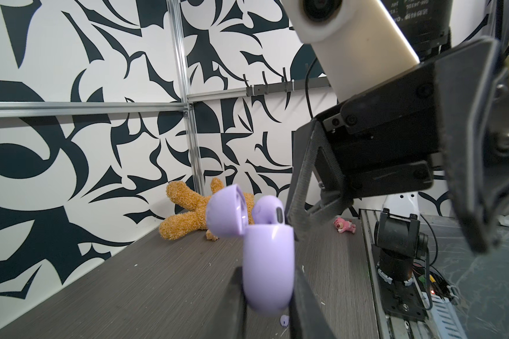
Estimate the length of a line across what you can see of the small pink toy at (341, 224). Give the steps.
Real size ≈ 6.5 cm
Edges: (334, 224), (355, 225)
Size in pixels = √((355 - 334)² + (225 - 224)²) = 21 px
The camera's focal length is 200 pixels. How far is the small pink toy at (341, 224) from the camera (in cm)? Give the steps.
Distance from the camera = focal length · real size / size in pixels = 200 · 6.5 / 21 = 61.9 cm
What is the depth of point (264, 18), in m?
0.702
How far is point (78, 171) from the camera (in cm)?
54.2
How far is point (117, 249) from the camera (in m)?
0.640
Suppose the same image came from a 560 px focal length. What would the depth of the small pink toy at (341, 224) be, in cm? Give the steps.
Distance from the camera = focal length · real size / size in pixels = 560 · 6.5 / 21 = 173.3 cm
